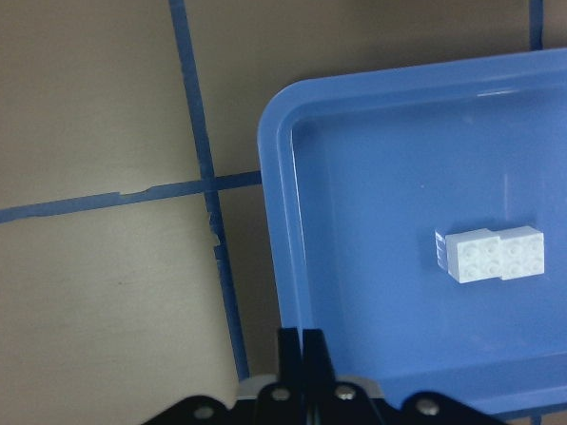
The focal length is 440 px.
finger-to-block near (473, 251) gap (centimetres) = 20.8
